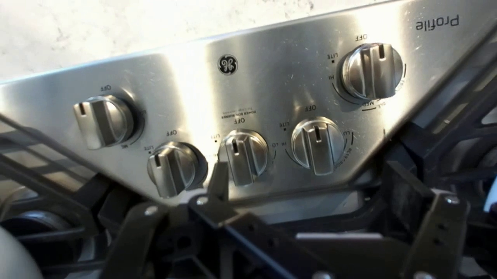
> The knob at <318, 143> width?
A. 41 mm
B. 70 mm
A
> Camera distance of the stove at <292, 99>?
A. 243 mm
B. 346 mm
A
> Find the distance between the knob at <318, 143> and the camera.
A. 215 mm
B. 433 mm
A
